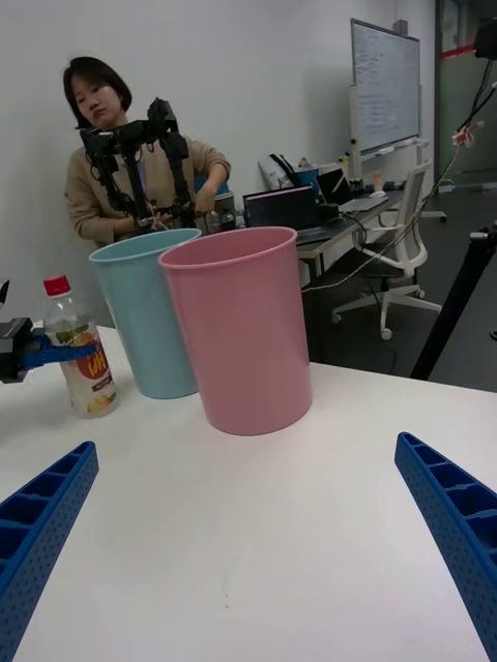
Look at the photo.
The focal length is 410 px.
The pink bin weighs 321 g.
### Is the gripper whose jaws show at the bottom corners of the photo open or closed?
The gripper is open.

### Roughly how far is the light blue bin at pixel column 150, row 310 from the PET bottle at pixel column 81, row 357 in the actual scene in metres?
approx 0.12 m

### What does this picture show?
A robot gripper's view of a white table holding two bins and a plastic bottle, with a person and robot arms behind it and an office desk in the background.

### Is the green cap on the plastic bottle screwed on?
The cap is on, but it's red, not green.

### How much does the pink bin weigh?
The pink bin weighs 321 g.

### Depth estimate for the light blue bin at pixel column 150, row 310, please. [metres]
Maybe 0.55 m.

